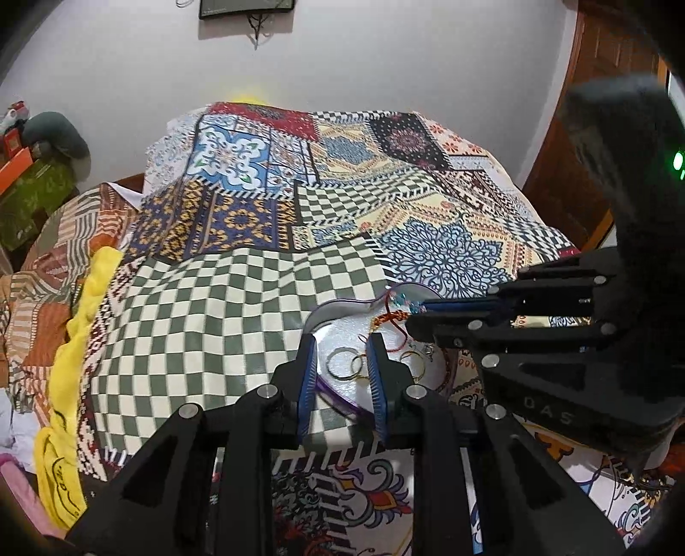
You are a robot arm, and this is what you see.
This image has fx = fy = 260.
Which is nearer to us in this shot, pixel <452, 100> or pixel <257, 303>? It's pixel <257, 303>.
Which is closer: pixel <158, 359>, pixel <422, 277>? That would be pixel <158, 359>.
which one closer to camera, pixel <151, 335> or pixel <165, 165>? Pixel <151, 335> is nearer the lens.
Is the gap between the camera and pixel <486, 240> smaller than 20 inches? Yes.
Compute the norm of the vector from pixel <165, 165> to pixel <452, 100>. (Unit: inches) It comes to 60.1 inches.
